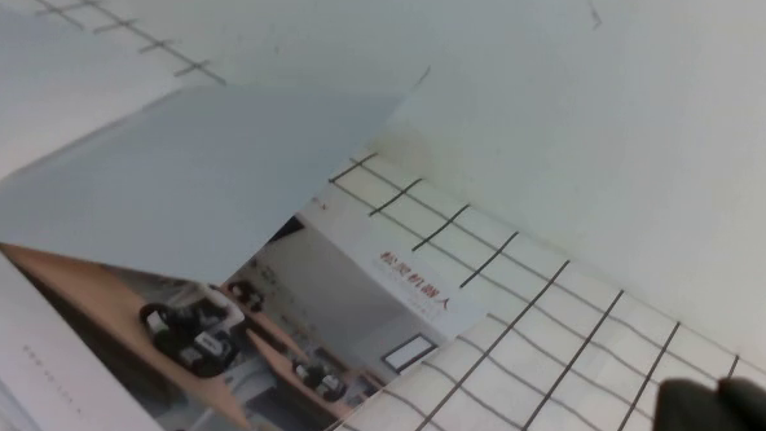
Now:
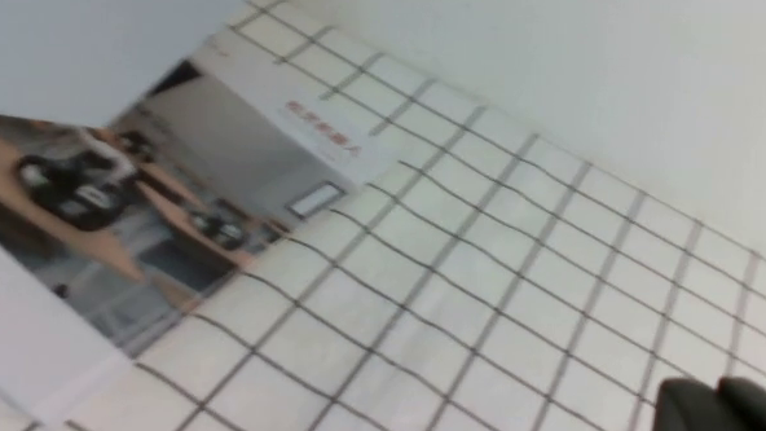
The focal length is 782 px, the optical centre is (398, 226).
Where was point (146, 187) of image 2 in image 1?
[255, 335]
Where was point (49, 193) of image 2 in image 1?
[170, 340]
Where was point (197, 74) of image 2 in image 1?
[301, 226]
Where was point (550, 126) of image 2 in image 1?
[634, 283]
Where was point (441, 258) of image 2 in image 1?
[532, 417]
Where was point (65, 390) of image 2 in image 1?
out of view
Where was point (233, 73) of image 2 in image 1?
[334, 224]
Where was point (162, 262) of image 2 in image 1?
[268, 410]
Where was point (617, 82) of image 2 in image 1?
[704, 245]
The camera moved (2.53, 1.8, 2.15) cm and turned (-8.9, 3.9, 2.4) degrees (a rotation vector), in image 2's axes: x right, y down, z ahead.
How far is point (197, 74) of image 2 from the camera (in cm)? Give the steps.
Match in image 1: (301, 226)
Lens distortion: small
Without the rotation = (301, 226) rotated by (8.9, -3.9, -2.4) degrees = (242, 108)
Parallax in x = 242 − 197 = 45 px
Pixels from centre = 242 − 398 = -156 px
Depth = (focal length × move right − pixels from centre × move ahead) / parallax = (782 × 2.53 − (-156) × 2.15) / 45 = (1978.46 − (-335.4)) / 45 = 2313.86 / 45 = 51.4 cm
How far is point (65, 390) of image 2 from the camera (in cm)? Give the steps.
Match in image 1: out of view, so can't triangulate
Depth ≈ 33.6 cm
